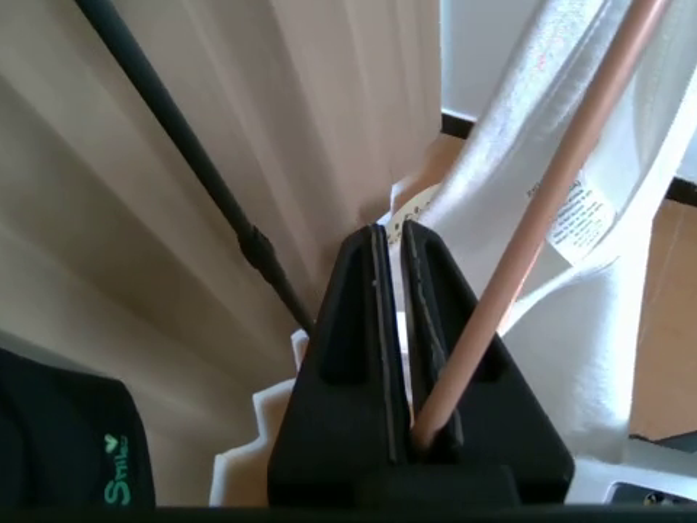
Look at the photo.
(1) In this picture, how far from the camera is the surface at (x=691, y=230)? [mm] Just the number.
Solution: 1285
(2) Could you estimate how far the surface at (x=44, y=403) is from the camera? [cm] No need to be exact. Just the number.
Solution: 52
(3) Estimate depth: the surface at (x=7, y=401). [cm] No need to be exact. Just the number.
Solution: 47
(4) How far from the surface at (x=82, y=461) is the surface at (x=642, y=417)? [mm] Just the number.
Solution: 1115
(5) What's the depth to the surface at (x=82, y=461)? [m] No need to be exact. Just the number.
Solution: 0.55
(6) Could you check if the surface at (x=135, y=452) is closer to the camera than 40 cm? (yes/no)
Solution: No.
